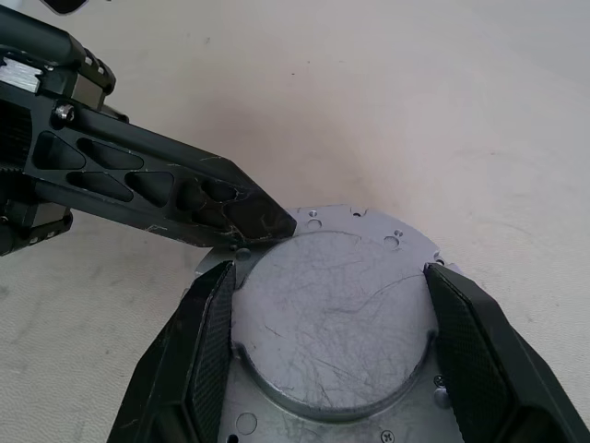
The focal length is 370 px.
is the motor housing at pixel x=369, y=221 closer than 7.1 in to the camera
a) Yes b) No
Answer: a
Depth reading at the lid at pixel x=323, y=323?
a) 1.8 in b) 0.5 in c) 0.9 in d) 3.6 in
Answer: d
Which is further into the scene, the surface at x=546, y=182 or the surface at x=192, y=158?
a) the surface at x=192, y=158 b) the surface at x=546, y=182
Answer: b
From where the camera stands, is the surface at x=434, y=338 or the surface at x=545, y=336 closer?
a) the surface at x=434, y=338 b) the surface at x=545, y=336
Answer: a
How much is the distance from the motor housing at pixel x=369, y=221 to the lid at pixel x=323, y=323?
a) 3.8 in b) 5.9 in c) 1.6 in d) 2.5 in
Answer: c
